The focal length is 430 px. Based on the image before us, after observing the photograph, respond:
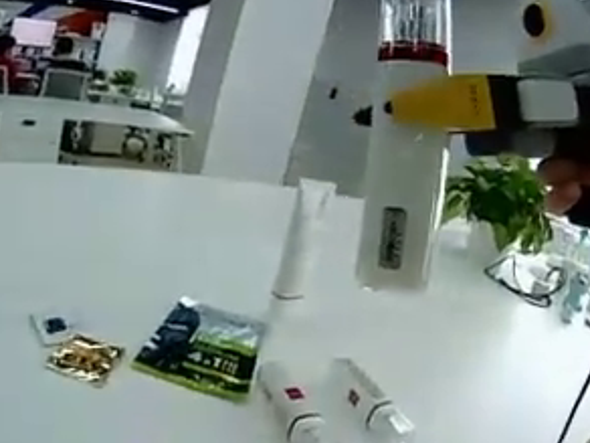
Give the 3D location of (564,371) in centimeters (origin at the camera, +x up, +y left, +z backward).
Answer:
(-25.3, -49.6, -62.8)

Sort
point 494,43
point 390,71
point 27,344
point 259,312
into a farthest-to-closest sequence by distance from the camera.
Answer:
1. point 494,43
2. point 259,312
3. point 27,344
4. point 390,71

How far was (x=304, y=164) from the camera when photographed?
13.148 feet

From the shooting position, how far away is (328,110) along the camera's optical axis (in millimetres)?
3828

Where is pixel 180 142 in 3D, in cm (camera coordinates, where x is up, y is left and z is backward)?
(60.2, 84.4, -308.9)

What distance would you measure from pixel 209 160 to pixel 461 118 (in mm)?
2856

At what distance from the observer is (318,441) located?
31.4cm

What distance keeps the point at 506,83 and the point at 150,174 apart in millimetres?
1077

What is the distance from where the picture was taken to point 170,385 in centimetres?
36.2

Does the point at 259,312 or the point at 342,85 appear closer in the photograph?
the point at 259,312

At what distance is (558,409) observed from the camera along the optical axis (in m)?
0.492

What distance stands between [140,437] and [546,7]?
41.6 centimetres

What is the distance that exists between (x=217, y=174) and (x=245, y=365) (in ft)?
8.771

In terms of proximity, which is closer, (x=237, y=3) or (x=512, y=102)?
(x=512, y=102)

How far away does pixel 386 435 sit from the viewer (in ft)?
1.183

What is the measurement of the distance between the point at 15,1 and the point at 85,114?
4680 millimetres

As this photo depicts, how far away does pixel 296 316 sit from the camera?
0.566 m

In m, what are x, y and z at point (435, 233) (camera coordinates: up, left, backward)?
(-0.005, -0.068, -0.198)

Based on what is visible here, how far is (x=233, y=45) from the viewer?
2701 millimetres

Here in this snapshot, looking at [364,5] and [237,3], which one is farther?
[364,5]

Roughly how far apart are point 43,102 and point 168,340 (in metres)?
2.987

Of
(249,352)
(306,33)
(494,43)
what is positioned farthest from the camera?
(306,33)

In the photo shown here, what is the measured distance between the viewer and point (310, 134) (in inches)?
156.97
